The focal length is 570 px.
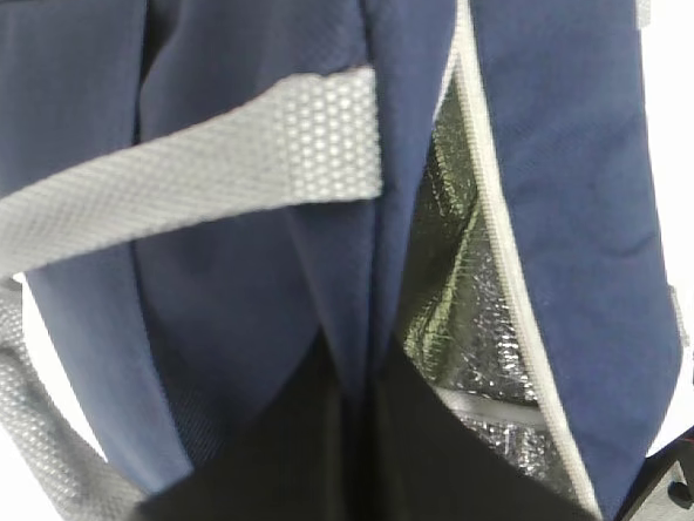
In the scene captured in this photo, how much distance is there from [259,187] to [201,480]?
0.047 meters

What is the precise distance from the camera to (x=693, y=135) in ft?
1.397

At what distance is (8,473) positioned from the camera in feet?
0.950

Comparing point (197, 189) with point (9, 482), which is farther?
point (9, 482)

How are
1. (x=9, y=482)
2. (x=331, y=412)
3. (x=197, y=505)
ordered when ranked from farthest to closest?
1. (x=9, y=482)
2. (x=331, y=412)
3. (x=197, y=505)

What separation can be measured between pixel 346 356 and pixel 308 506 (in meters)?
0.042

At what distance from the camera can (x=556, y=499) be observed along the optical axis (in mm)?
64

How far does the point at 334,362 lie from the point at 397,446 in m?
0.026

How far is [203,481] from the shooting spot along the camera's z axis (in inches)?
2.54

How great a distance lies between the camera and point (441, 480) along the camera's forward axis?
0.217 ft

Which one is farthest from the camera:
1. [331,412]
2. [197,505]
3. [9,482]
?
[9,482]

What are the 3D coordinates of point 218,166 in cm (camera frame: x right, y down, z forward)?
(-2.1, -1.6, 9.5)

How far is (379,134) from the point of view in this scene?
0.310 ft

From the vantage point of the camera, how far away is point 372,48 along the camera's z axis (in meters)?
0.092

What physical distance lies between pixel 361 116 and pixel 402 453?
5.1 cm

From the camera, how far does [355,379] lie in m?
0.100

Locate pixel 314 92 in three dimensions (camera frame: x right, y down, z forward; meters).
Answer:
(-0.005, -0.027, 0.090)

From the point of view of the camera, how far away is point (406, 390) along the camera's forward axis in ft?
0.297

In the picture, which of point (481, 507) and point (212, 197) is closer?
point (481, 507)

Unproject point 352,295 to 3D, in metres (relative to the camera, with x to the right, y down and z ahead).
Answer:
(0.001, 0.006, 0.098)

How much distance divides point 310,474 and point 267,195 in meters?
0.046

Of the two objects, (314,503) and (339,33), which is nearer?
(314,503)
